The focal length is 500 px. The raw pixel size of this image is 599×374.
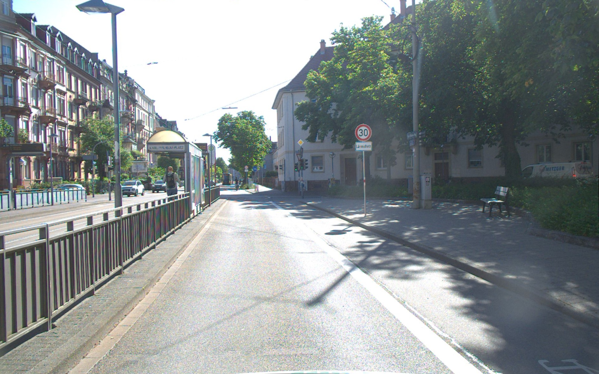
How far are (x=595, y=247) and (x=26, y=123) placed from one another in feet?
177

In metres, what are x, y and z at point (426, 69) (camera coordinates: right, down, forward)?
(6.14, -5.49, 25.35)

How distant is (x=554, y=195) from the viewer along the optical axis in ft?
40.7

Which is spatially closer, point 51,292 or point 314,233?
point 51,292

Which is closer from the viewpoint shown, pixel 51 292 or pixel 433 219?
pixel 51 292

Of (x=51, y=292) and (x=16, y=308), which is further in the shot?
(x=51, y=292)

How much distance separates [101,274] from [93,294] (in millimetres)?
398

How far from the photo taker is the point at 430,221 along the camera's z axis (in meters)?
15.0

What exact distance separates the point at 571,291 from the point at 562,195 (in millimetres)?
7008

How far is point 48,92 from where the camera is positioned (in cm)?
5653

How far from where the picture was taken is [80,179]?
67002 millimetres

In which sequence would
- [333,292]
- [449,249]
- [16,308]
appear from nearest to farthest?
[16,308], [333,292], [449,249]

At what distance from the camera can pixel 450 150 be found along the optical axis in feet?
153

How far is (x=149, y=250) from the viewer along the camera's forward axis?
989 cm

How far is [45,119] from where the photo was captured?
54.1 meters

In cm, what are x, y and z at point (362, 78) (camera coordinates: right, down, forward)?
(389, -672, 3370)

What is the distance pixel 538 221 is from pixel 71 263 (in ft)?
33.1

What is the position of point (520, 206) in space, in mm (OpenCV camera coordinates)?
(6925, 681, 16143)

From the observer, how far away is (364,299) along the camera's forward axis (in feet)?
20.8

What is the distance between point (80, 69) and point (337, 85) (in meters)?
39.3

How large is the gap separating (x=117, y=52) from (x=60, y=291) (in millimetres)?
4212

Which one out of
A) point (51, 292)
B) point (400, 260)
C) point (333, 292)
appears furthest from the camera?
point (400, 260)

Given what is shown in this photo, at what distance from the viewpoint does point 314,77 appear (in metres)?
44.8
